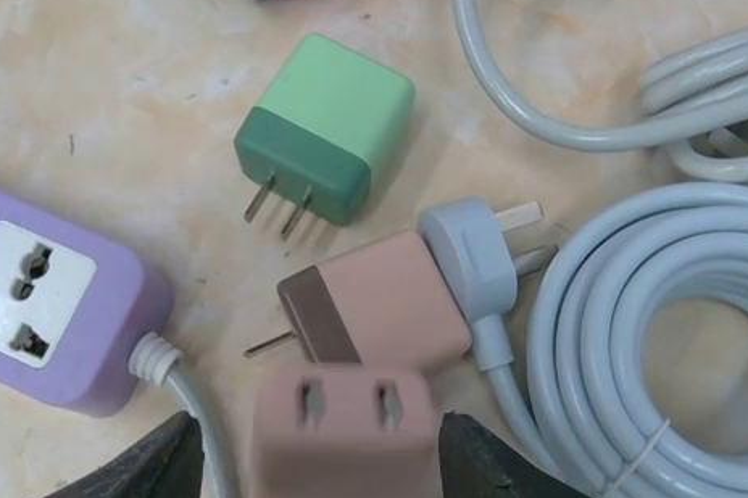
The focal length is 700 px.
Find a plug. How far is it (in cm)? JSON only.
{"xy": [321, 131], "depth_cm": 20.6}
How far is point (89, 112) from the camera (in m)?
0.238
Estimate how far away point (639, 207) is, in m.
0.198
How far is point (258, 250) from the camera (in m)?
0.227
